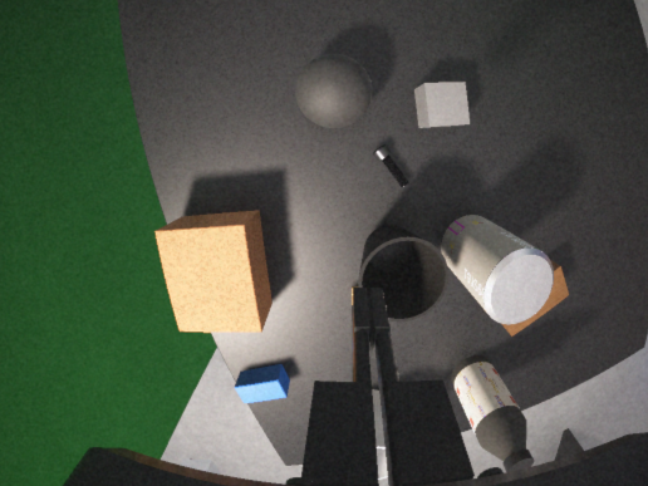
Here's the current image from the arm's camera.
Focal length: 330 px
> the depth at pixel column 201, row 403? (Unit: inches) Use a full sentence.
The estimated depth of pixel column 201, row 403 from the camera is 62.0 inches.
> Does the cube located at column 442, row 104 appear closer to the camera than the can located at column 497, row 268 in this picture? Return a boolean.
False
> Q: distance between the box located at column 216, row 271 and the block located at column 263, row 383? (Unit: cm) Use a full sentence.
The segment joining the box located at column 216, row 271 and the block located at column 263, row 383 has a length of 15.8 centimetres.
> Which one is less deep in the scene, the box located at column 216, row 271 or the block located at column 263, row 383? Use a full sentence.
Of the box located at column 216, row 271 and the block located at column 263, row 383, the lower depth value goes to the box.
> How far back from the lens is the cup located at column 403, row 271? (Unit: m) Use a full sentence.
The cup located at column 403, row 271 has a depth from the camera of 0.335 metres.
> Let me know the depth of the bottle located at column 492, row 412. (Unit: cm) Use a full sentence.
The depth of the bottle located at column 492, row 412 is 28.7 centimetres.
